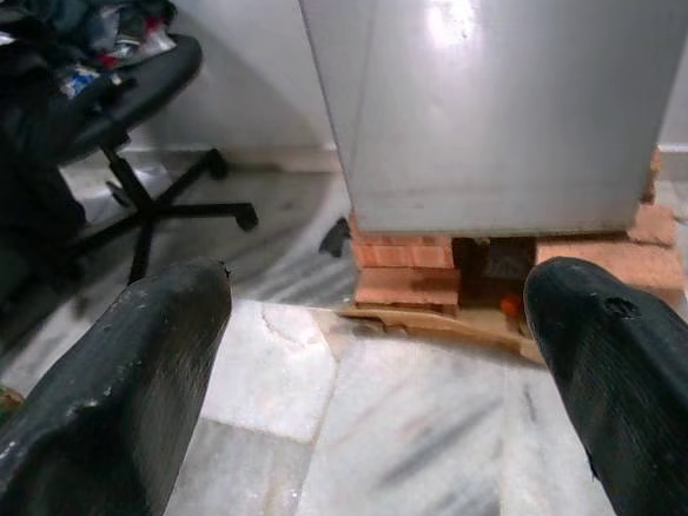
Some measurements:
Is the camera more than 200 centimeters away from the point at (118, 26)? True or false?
False

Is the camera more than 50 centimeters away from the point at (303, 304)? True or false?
True

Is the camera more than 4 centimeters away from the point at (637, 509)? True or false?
True

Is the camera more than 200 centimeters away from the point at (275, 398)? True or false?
False

